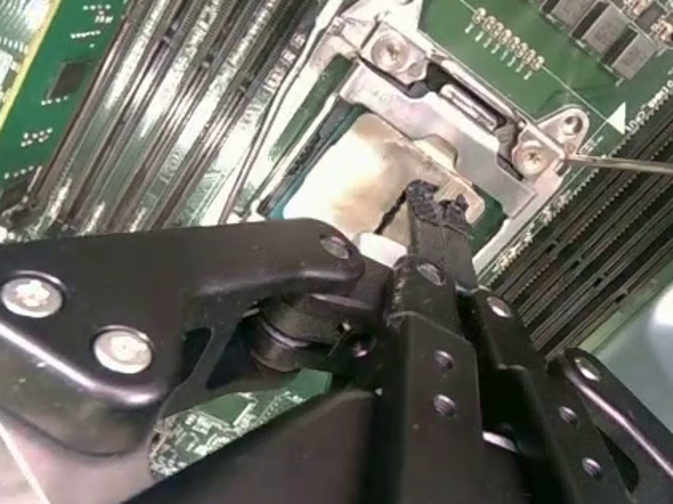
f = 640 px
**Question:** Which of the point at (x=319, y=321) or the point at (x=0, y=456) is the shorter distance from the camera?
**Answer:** The point at (x=0, y=456)

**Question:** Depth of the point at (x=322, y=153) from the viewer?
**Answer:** Approx. 16.2 centimetres

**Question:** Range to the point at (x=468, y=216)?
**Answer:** Approx. 17.1 centimetres

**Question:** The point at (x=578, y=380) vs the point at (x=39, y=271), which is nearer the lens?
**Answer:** The point at (x=39, y=271)

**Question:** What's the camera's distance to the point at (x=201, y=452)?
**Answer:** Approx. 22.8 centimetres

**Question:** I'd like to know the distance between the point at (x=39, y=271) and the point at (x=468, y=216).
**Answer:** Approx. 11.9 centimetres

